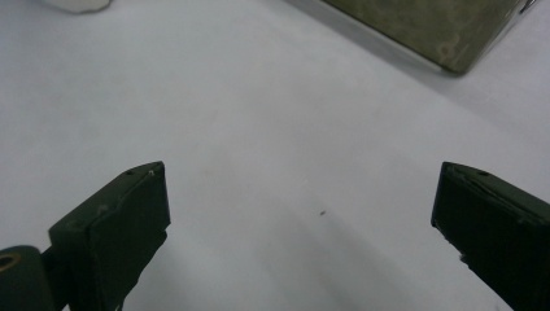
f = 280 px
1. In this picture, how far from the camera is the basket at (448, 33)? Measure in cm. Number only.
17.1
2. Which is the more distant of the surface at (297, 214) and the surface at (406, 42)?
surface at (406, 42)
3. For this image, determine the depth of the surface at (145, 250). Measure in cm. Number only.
7.4
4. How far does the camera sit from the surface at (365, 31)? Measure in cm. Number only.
21.3
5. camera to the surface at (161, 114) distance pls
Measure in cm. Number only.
17.5
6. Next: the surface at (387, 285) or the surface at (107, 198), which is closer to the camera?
surface at (107, 198)
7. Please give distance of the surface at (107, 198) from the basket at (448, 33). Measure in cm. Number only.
19.9
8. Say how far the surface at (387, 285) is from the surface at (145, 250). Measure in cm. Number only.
10.4
